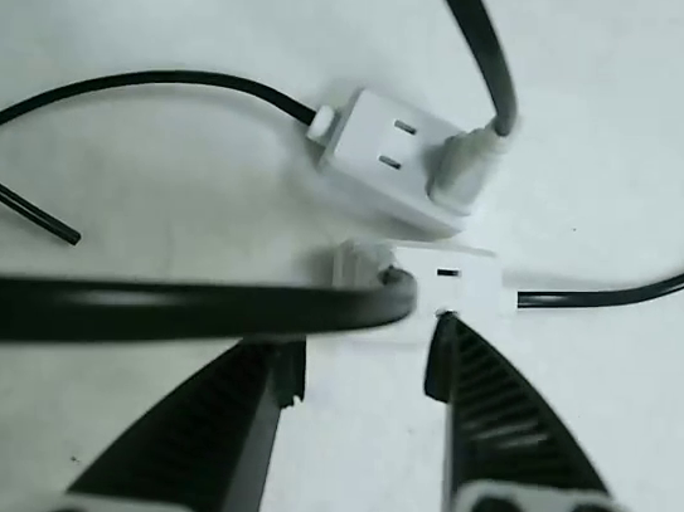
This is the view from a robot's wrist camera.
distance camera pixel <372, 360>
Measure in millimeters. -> 178
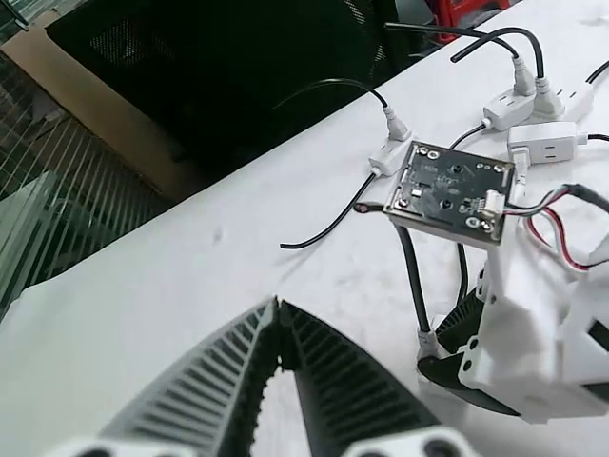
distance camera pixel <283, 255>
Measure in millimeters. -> 394
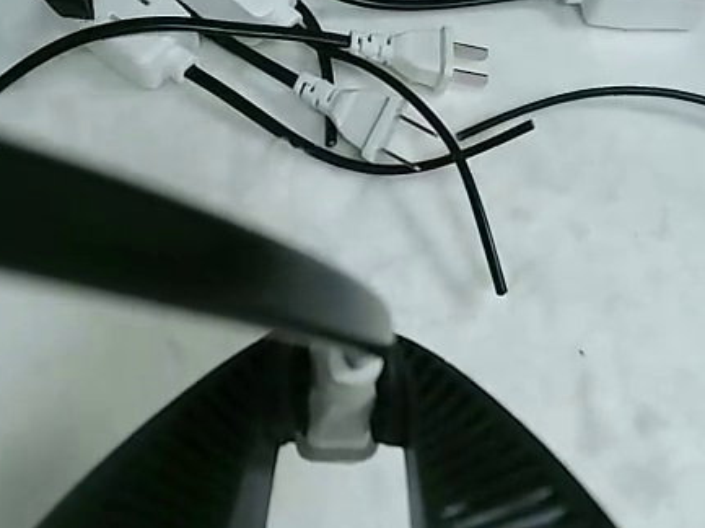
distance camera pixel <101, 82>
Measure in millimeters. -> 271
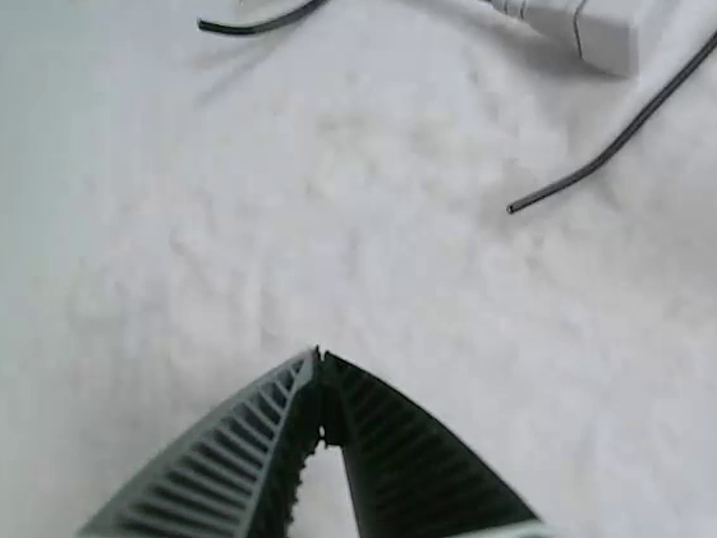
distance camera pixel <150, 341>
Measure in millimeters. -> 191
